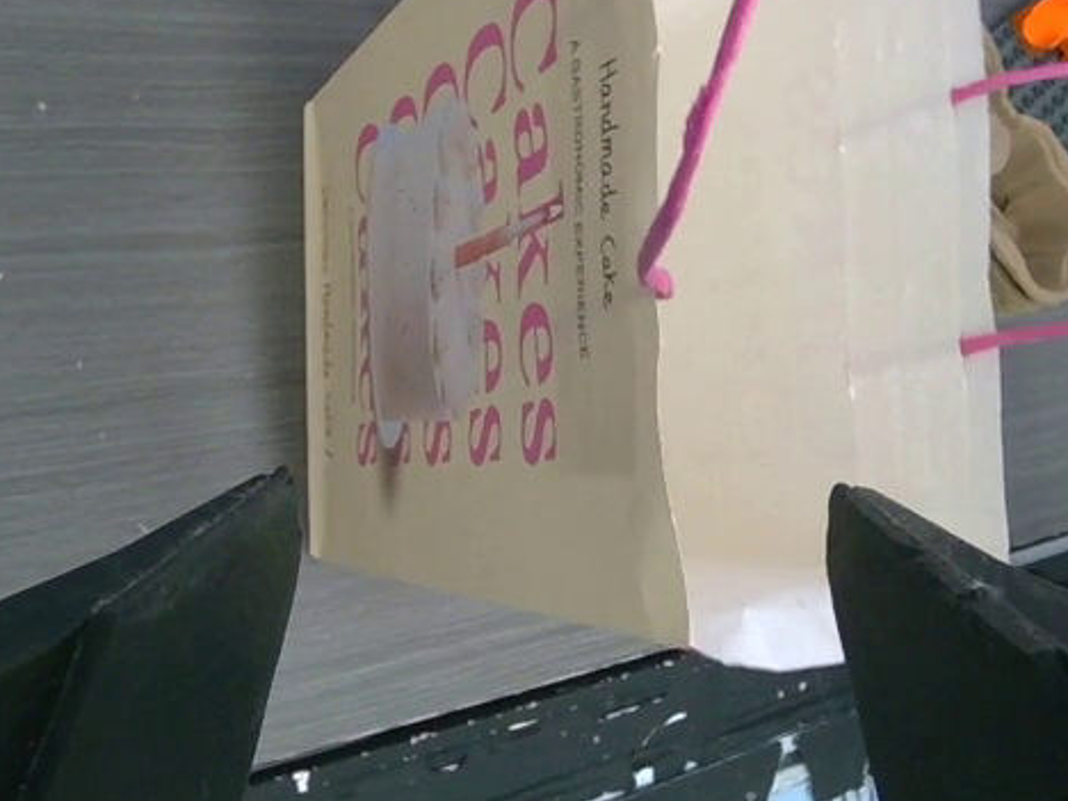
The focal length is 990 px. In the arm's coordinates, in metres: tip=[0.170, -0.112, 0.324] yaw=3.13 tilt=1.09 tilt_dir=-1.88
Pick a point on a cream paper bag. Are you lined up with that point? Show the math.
Cream paper bag: pixel (587, 441)
Going straight down, the gripper lands at: (208, 508)
Gap right in the image ≈ 0.047 m
Gap up in the image ≈ 0.015 m
Image right, in the arm's axes = (cos(yaw), sin(yaw)) = (cos(3.13), sin(3.13)) = (-1.000, 0.012)
Image up, in the arm's axes = (-sin(yaw), cos(yaw)) = (-0.012, -1.000)
Move = gap right × image right + gap up × image up = 0.047 × (-1.000, 0.012) + 0.015 × (-0.012, -1.000) = (-0.047, -0.014) m
New position = tip + move = (0.170, -0.112) + (-0.047, -0.014) = (0.123, -0.126) m
Distance to move = √((-0.047)² + (-0.014)²) = 0.049 m
Lined up (within 0.02 m)? 0.049 ≥ 0.02, so no
